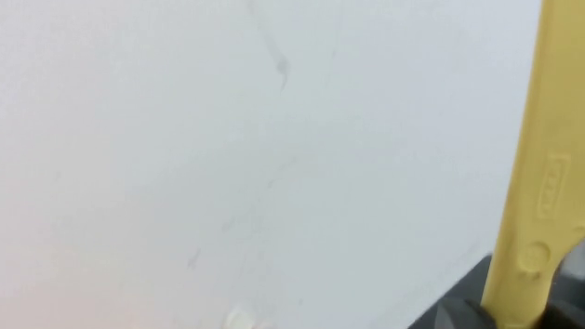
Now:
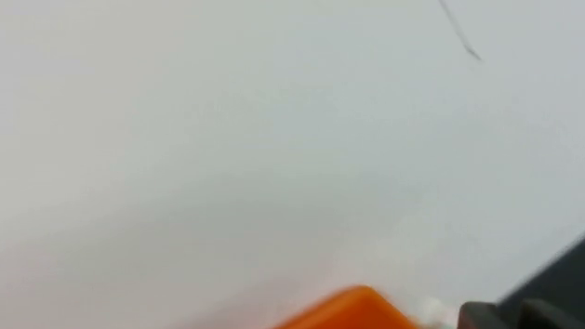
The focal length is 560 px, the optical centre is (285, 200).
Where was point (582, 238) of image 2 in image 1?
[407, 327]
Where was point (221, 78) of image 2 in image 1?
out of view
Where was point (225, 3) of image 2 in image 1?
out of view
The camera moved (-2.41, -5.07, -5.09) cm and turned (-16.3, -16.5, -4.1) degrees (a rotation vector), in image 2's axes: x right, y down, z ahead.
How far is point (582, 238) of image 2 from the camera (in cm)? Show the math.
Same point in image 1: (407, 327)
Lens distortion: small
Without the rotation = (407, 327) rotated by (16.3, 16.5, 4.1) degrees = (583, 185)
Shift in y = 185 - 238 = -53 px
Pixels from centre = 185 - 200 = -15 px
Depth = (focal length * move down - pixels from centre * move ahead) / shift = (560 * (-5.07) - (-15) * (-5.09)) / (-53) = (-2839.2 - 76.35) / (-53) = -2915.55 / (-53) = 55.0 cm
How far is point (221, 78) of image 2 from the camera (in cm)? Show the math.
Same point in image 1: out of view, so can't triangulate
Depth ≈ 27.9 cm
